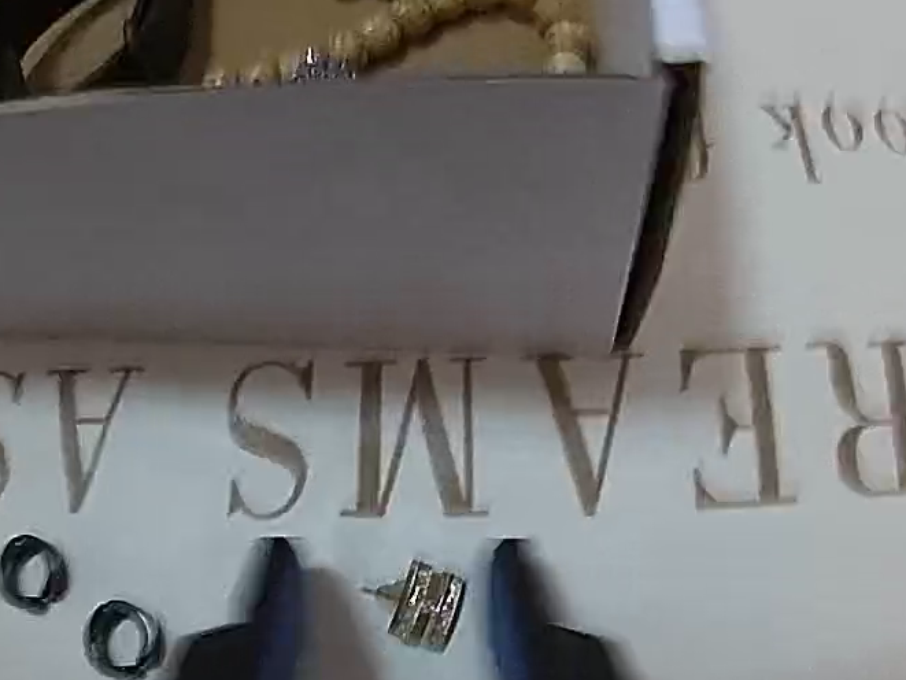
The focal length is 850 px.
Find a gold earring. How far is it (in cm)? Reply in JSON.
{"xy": [431, 603], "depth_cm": 13.1}
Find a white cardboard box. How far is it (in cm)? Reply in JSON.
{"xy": [181, 226], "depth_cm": 11.6}
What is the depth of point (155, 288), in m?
0.134
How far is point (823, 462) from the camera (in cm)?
13.0
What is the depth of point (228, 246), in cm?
11.9
